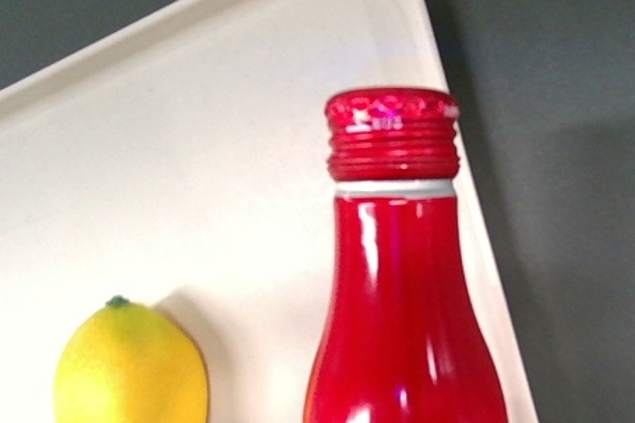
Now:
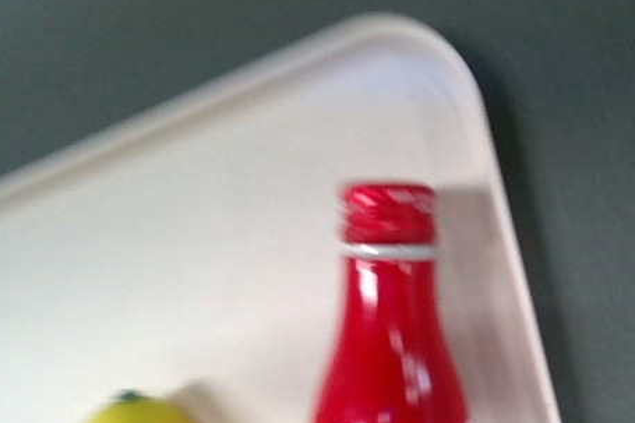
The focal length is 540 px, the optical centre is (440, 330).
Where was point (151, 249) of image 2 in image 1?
[126, 170]
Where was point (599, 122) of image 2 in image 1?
[536, 23]
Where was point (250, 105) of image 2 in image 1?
[208, 22]
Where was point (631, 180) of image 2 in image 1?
[567, 79]
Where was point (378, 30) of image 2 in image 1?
out of view
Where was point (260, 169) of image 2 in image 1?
[223, 86]
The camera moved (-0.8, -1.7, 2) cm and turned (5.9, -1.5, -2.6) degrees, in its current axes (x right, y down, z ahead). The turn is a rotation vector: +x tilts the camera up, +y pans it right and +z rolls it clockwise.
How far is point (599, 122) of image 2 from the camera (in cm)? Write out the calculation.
In image 1: (536, 23)
Lens distortion: small
Without the rotation = (536, 23) rotated by (-5.9, 1.5, 2.6) degrees = (557, 96)
Disparity in x = 557 - 599 = -42 px
Pixels from centre = 557 - 440 = 117 px
Depth = (focal length * move right - pixels from centre * move ahead) / disparity = (540 * (-0.8) - 117 * 2) / (-42) = (-432 - 234) / (-42) = -666 / (-42) = 15.9 cm
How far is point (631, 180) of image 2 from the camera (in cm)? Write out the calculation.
In image 1: (567, 79)
Lens distortion: small
Without the rotation = (567, 79) rotated by (-5.9, 1.5, 2.6) degrees = (586, 148)
Disparity in x = 586 - 631 = -45 px
Pixels from centre = 586 - 440 = 146 px
Depth = (focal length * move right - pixels from centre * move ahead) / disparity = (540 * (-0.8) - 146 * 2) / (-45) = (-432 - 292) / (-45) = -724 / (-45) = 16.1 cm
